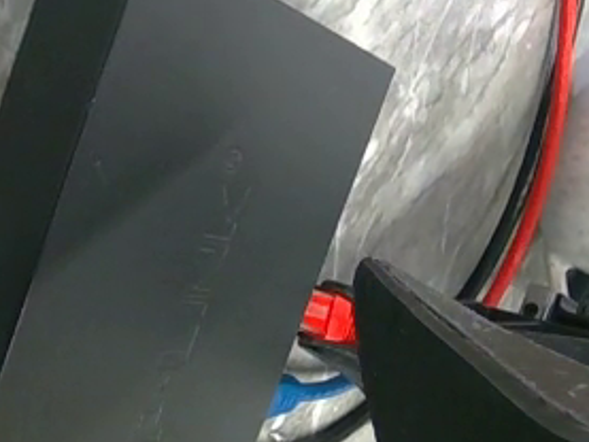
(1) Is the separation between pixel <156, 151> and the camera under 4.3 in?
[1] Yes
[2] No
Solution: [2]
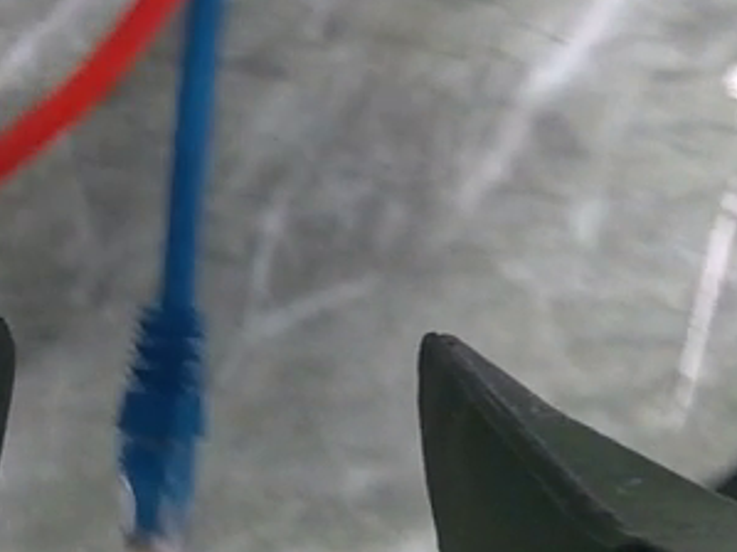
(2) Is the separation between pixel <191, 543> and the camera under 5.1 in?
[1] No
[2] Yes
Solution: [1]
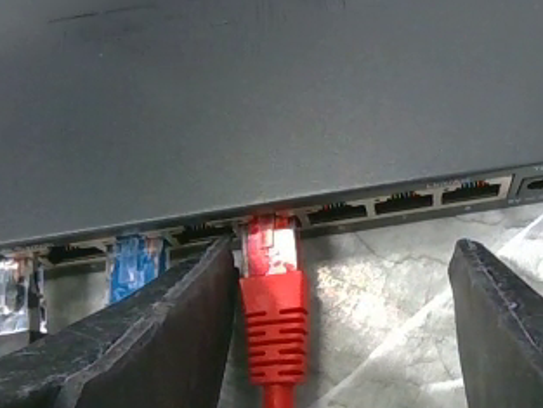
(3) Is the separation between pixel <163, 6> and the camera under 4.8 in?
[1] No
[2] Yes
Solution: [1]
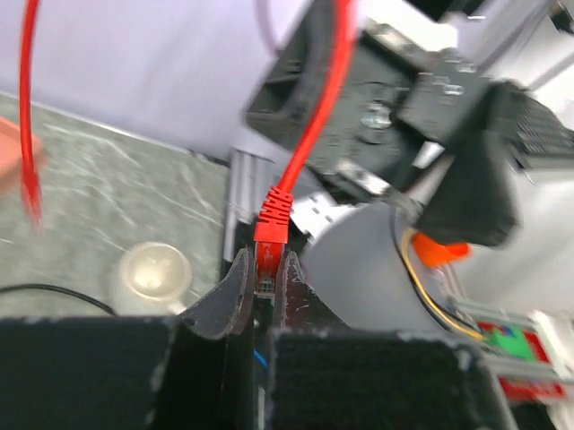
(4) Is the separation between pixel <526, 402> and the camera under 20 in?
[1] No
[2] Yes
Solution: [1]
